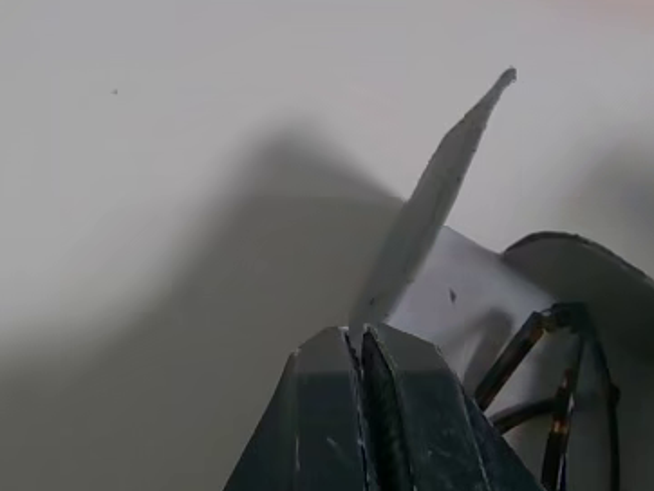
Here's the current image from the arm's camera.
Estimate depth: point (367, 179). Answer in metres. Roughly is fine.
Roughly 0.19 metres from the viewpoint.
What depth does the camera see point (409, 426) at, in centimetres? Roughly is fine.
Close to 7 centimetres.
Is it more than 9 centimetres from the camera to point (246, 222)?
Yes.
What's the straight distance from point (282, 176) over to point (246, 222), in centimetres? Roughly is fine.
About 2 centimetres.
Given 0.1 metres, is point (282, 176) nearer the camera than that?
No.
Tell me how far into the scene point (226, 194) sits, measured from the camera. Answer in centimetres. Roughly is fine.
About 17 centimetres from the camera.
